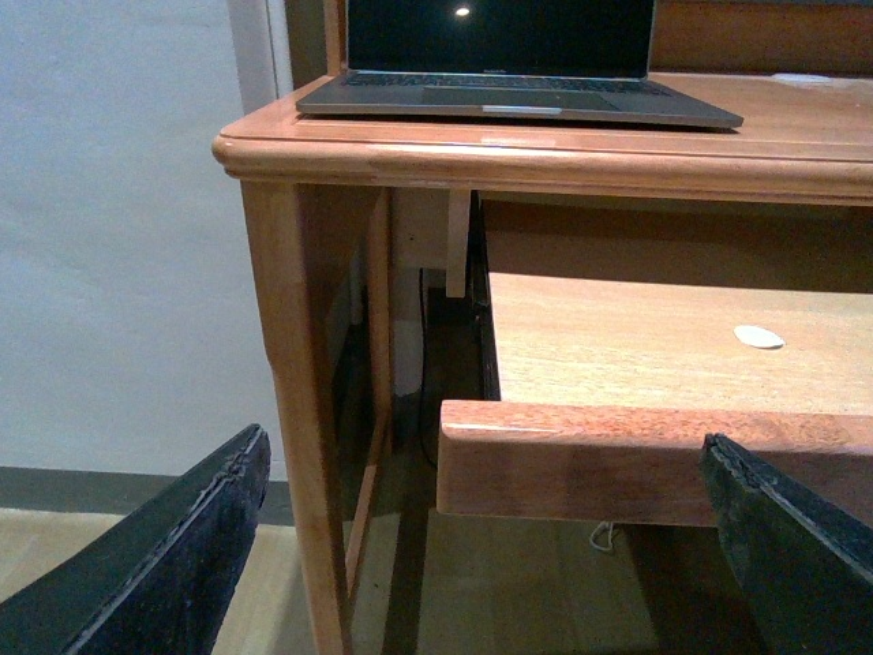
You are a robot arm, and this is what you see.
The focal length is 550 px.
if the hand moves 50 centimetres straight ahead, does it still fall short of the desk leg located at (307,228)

No.

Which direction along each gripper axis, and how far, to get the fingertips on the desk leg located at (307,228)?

9.5 centimetres to the left; 5.1 centimetres down; 27.5 centimetres forward.

